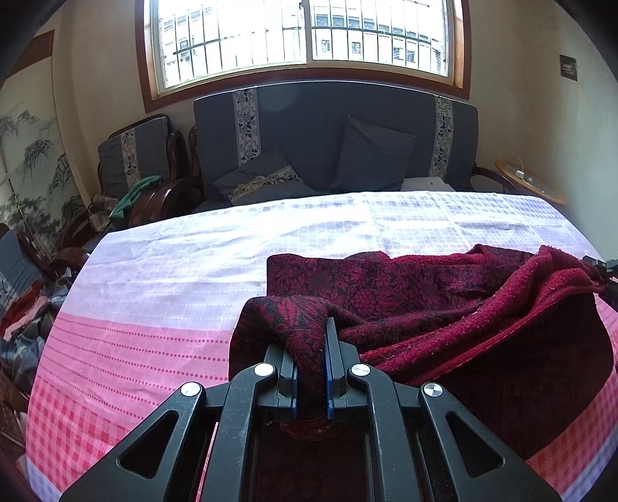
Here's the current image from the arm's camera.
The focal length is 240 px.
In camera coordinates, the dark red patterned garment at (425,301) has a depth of 208 mm.
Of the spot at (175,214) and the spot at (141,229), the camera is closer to the spot at (141,229).
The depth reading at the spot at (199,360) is 215 mm.
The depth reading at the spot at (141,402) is 170 mm.
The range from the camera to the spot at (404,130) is 1011 mm.
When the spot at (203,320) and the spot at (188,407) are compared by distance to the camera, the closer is the spot at (188,407).
